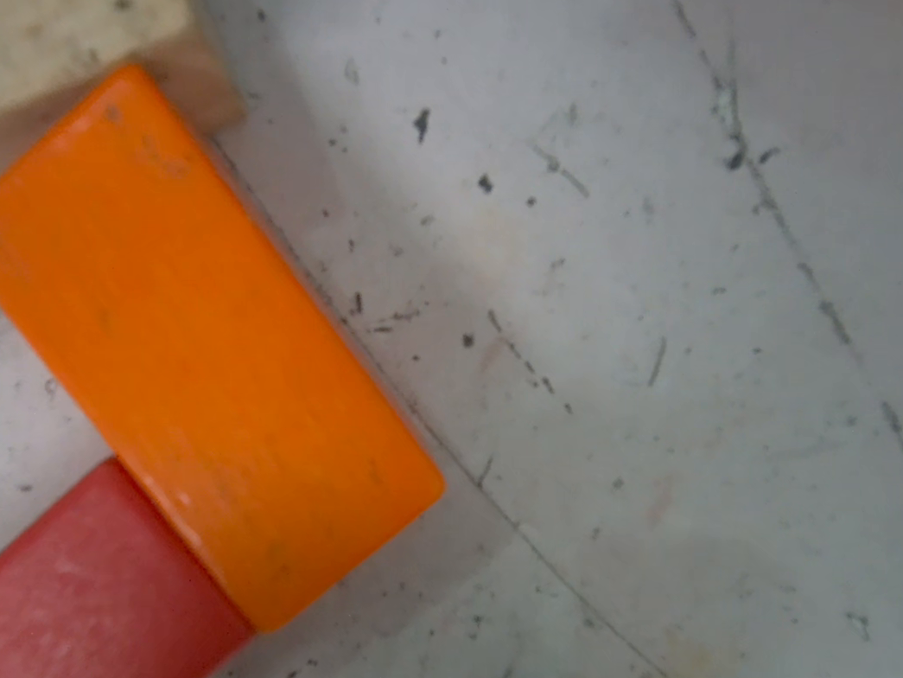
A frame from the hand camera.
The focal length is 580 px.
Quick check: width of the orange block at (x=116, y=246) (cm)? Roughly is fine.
3
